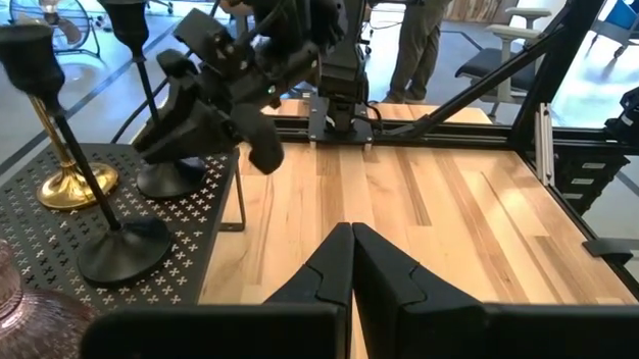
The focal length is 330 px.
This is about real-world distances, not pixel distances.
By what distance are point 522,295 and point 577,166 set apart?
0.426 m

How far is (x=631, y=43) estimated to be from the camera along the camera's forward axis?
3.443 m

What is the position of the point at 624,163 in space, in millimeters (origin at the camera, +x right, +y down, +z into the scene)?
(637, -33, 679)

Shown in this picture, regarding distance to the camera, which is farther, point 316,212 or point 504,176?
point 504,176

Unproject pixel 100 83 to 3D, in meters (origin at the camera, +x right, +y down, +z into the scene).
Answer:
(-1.882, -0.829, 2.841)

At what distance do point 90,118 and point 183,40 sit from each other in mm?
2584

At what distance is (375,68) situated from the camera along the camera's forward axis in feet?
9.515

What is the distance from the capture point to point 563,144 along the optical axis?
2.157 ft

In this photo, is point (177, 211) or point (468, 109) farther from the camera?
point (468, 109)

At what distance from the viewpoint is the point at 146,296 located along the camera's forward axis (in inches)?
9.64

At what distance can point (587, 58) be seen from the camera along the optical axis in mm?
3614

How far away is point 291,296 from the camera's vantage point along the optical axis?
61 millimetres

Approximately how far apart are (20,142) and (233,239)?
2436mm

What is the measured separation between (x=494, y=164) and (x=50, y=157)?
69.1cm

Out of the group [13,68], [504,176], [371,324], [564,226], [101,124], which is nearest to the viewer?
[371,324]

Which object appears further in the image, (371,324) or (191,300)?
(191,300)

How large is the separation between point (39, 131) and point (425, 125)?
8.604ft

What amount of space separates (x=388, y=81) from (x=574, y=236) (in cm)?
237.5

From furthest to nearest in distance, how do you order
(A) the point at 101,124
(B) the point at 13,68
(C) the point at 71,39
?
(C) the point at 71,39 → (A) the point at 101,124 → (B) the point at 13,68

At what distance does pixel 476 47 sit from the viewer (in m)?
3.604

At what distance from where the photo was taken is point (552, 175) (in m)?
0.588

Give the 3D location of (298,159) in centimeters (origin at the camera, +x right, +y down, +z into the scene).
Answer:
(-3.9, -3.7, 62.1)

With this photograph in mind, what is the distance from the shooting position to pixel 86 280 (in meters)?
0.252
